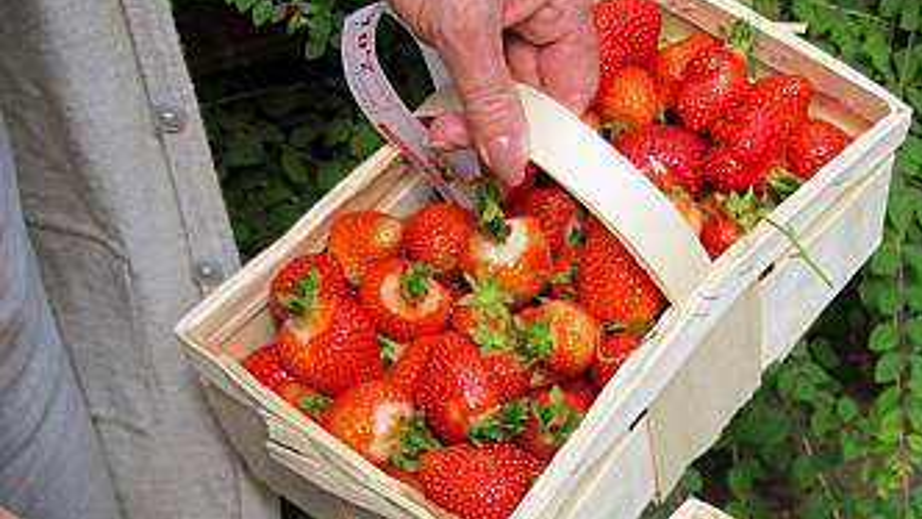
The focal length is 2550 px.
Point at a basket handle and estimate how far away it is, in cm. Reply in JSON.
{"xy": [548, 154], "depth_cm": 89.7}
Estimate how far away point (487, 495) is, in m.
0.893
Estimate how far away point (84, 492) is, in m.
0.941
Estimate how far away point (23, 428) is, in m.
0.894
